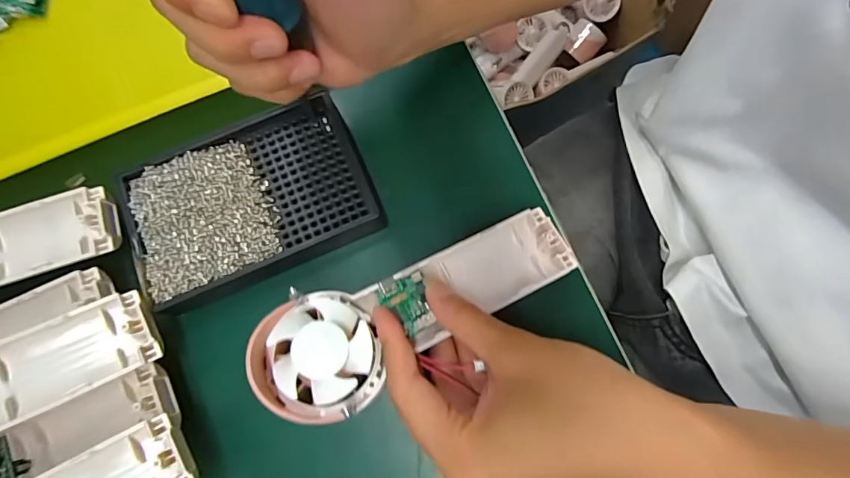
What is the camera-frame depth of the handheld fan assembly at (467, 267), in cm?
24.3
